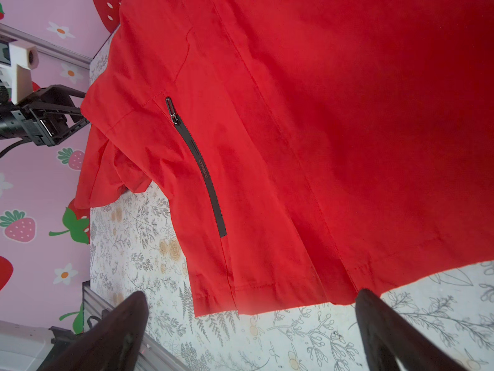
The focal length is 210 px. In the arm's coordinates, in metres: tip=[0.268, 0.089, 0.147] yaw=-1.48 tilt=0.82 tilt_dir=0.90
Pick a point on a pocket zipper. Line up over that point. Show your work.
Pocket zipper: pixel (177, 122)
Where the gripper would land: (329, 256)
Error right in the image: about -0.217 m
Error up in the image: about 0.151 m
Image right, in the arm's axes = (cos(yaw), sin(yaw)) = (cos(-1.48), sin(-1.48)) = (0.091, -0.996)
Image up, in the arm's axes = (-sin(yaw), cos(yaw)) = (0.996, 0.091)
Move = error right * image right + error up * image up = -0.217 * (0.091, -0.996) + 0.151 * (0.996, 0.091) = (0.131, 0.230) m
Goal = tip + move = (0.268, 0.089) + (0.131, 0.230) = (0.399, 0.319) m
Distance to move = sqrt(0.131^2 + 0.230^2) = 0.265 m
Lined up already (within 0.02 m)? 0.265 >= 0.02, so no
